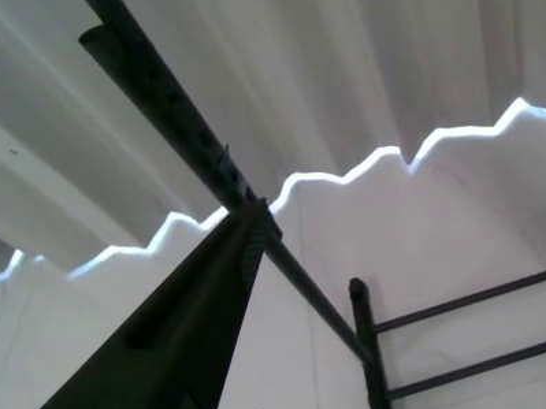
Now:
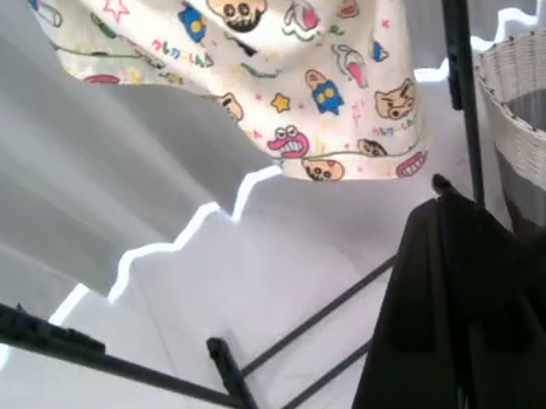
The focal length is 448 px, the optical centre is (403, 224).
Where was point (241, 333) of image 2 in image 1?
[386, 286]
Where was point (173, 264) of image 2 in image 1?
[334, 197]
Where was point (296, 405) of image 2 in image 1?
[430, 386]
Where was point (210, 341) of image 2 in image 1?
[354, 281]
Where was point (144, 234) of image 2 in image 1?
[318, 157]
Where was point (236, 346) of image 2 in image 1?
[377, 297]
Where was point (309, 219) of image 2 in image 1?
[493, 191]
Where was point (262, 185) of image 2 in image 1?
[449, 142]
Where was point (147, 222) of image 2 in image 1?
[326, 144]
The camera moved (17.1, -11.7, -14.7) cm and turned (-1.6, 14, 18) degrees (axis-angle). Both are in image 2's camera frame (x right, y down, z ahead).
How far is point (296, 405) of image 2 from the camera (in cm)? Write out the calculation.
Match in image 1: (430, 386)
Lens distortion: small
With the camera's turn undone = (430, 386) rotated by (1.6, -14, -18) degrees = (369, 373)
Shift in x = 369 − 296 = 73 px
Pixels from centre = 369 − 403 = -34 px
Depth = (focal length × move right − pixels from centre × move ahead) ÷ shift = (448 × 17.1 − (-34) × (-14.7)) ÷ 73 = (7660.8 − 499.8) ÷ 73 = 7161 ÷ 73 = 98.1 cm
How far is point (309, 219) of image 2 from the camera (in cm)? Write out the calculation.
Match in image 1: (493, 191)
Lens distortion: small
With the camera's turn undone = (493, 191) rotated by (1.6, -14, -18) degrees = (368, 170)
Shift in x = 368 − 309 = 59 px
Pixels from centre = 368 − 403 = -35 px
Depth = (focal length × move right − pixels from centre × move ahead) ÷ shift = (448 × 17.1 − (-35) × (-14.7)) ÷ 59 = (7660.8 − 514.5) ÷ 59 = 7146.3 ÷ 59 = 121.1 cm
